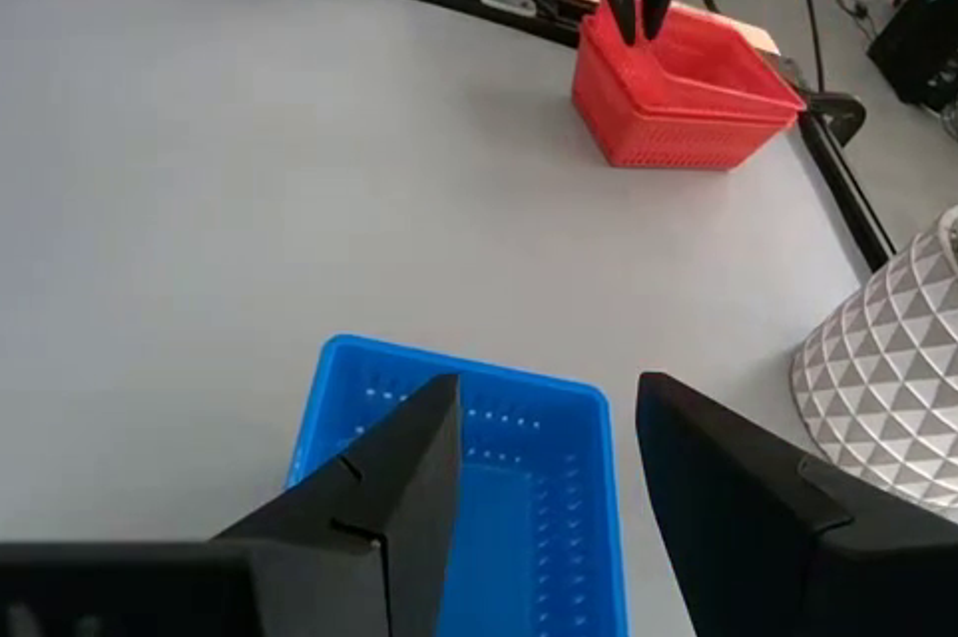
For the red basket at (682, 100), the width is 17.1 cm.
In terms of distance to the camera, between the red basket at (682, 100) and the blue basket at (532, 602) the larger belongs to the red basket.
